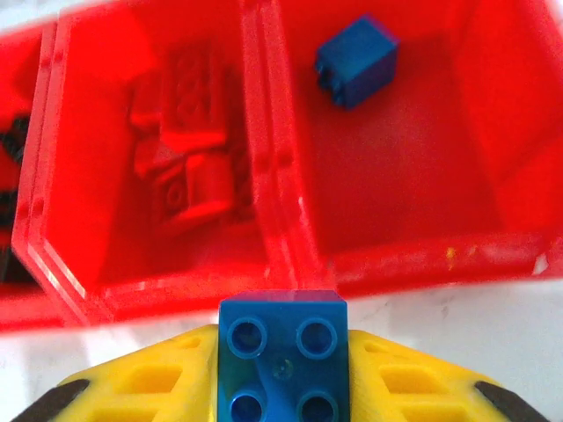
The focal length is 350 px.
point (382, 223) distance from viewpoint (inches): 8
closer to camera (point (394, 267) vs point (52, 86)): point (394, 267)
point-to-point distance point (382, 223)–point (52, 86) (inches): 8
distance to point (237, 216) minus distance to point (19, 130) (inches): -2
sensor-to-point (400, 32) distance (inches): 9
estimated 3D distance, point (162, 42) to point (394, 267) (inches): 7
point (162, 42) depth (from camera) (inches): 8
